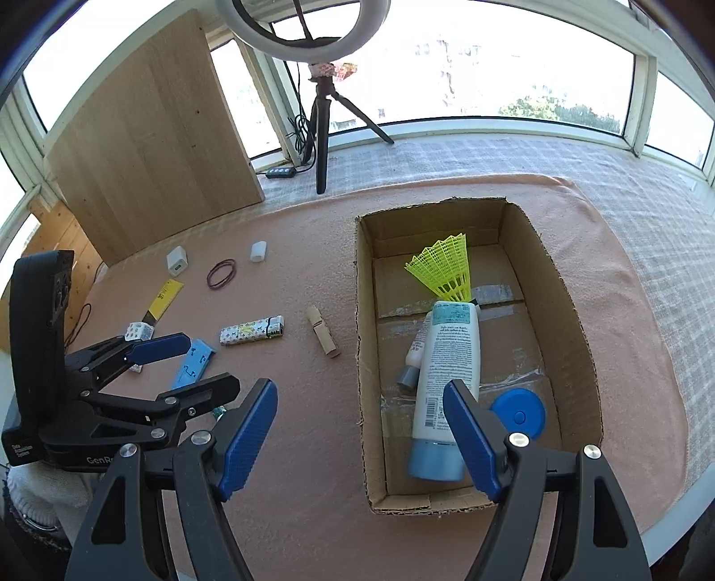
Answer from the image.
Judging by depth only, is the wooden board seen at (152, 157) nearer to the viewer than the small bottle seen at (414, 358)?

No.

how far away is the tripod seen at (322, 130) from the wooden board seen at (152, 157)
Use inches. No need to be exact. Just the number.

13

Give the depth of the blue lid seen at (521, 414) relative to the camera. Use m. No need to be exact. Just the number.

0.18

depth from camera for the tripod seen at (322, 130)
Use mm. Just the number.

362

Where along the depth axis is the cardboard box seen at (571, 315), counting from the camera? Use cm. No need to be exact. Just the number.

17

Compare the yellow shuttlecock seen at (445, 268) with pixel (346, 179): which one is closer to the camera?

yellow shuttlecock seen at (445, 268)

